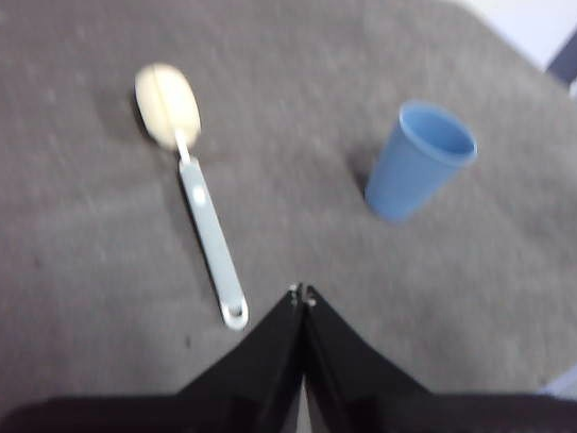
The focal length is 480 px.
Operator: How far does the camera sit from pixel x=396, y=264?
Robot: 474 millimetres
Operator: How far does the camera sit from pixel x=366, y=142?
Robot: 594 millimetres
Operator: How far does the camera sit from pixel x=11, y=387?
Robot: 297 millimetres
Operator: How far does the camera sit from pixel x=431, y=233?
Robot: 523 millimetres
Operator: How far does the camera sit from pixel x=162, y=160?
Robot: 458 millimetres
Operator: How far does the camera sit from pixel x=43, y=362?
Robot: 312 millimetres
